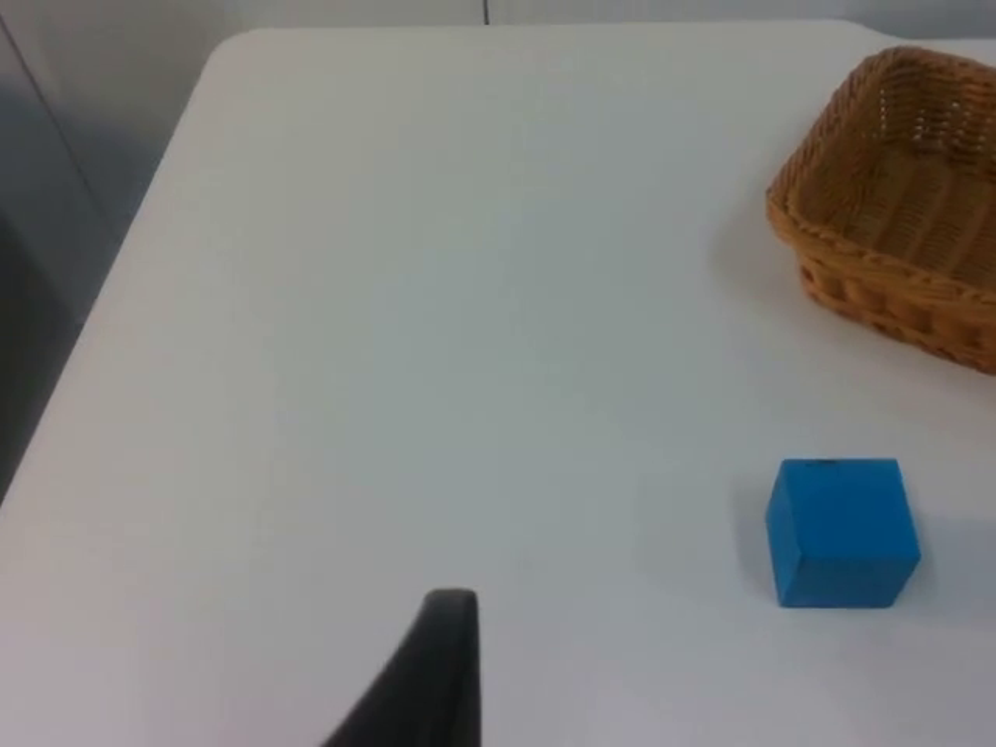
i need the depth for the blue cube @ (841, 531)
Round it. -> Roughly 40 centimetres.
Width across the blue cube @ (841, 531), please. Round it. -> 7 centimetres wide.
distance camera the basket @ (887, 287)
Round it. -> That's 47 centimetres.
